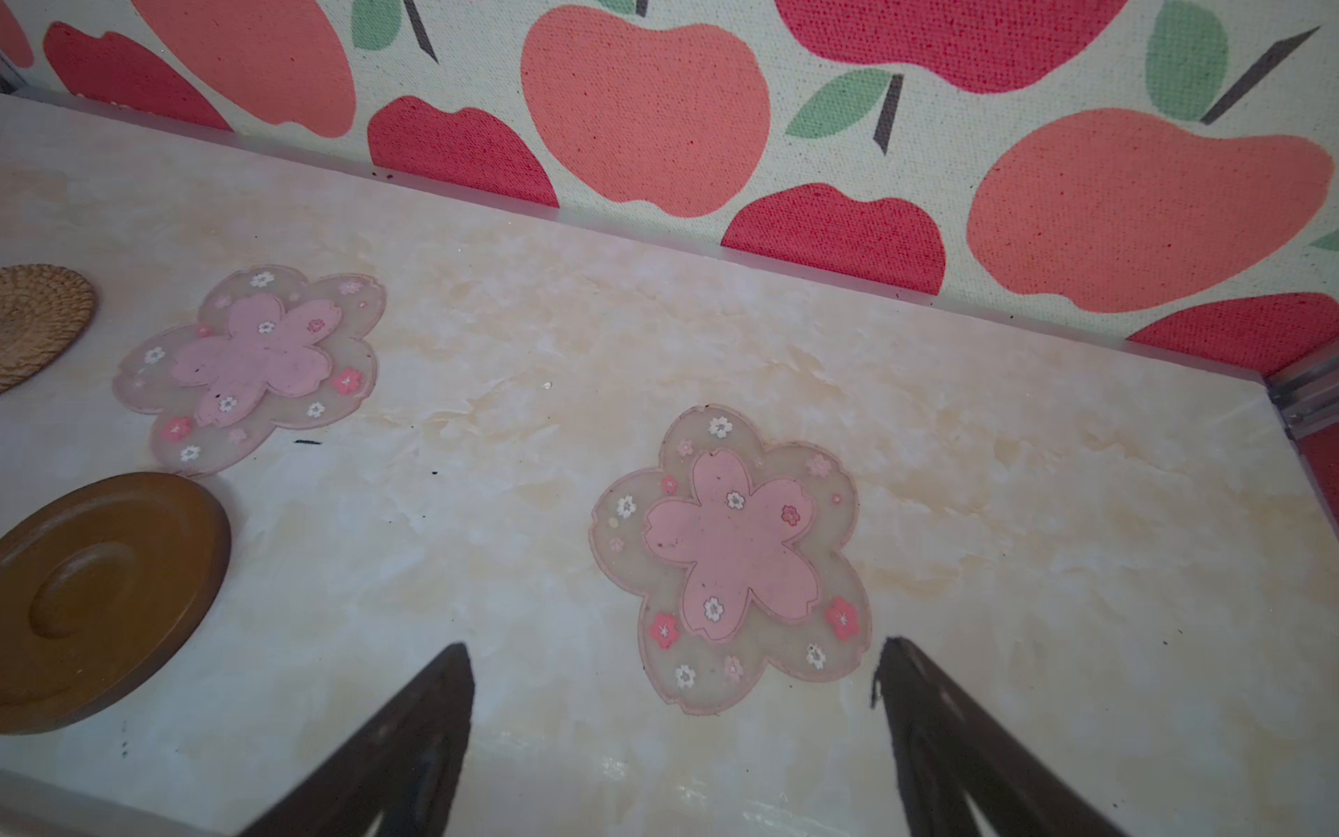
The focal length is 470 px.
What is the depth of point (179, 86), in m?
0.446
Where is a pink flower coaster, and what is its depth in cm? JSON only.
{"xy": [722, 530], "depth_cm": 26.5}
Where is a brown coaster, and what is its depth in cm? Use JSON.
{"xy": [114, 565], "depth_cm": 22.7}
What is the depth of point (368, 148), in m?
0.448
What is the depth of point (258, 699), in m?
0.212
